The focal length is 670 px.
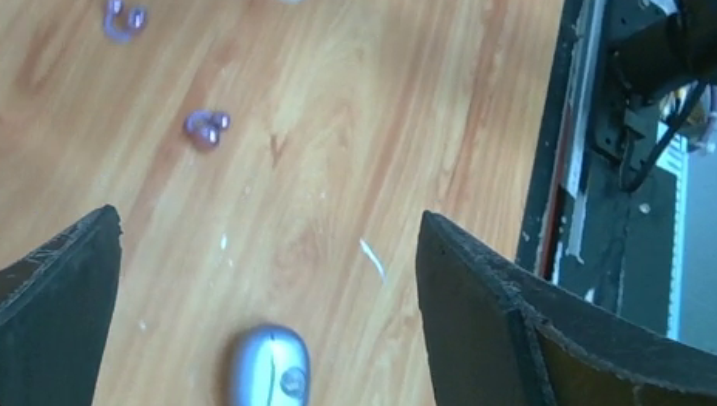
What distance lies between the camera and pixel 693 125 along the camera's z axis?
672 mm

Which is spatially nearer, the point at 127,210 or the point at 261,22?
the point at 127,210

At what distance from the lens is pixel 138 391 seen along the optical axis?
1.198 ft

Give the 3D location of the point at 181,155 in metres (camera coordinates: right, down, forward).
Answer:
(-0.112, -0.030, 0.411)

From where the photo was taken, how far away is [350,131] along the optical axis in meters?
0.480

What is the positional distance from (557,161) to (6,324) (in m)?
0.546

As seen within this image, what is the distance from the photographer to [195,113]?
418 millimetres

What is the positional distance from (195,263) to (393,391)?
0.153 metres

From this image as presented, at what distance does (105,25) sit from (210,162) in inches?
4.36

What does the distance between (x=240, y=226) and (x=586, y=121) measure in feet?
1.112

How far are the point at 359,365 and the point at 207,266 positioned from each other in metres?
0.117

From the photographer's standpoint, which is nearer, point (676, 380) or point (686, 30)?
point (676, 380)

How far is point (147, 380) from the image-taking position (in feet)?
1.210

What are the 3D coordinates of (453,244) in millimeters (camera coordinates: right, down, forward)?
(17, 7, 125)

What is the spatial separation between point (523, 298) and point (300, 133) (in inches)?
14.54

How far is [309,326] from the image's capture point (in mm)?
428

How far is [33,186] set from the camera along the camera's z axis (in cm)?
36.1

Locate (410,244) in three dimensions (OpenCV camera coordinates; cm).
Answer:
(3.4, 2.8, 48.1)

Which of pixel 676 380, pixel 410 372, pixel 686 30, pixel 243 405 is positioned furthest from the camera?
pixel 686 30

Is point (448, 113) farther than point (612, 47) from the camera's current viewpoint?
No

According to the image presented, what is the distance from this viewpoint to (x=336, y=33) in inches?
19.59

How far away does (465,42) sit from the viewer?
0.562 m

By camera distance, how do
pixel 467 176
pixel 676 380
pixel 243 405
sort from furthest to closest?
pixel 467 176 → pixel 243 405 → pixel 676 380
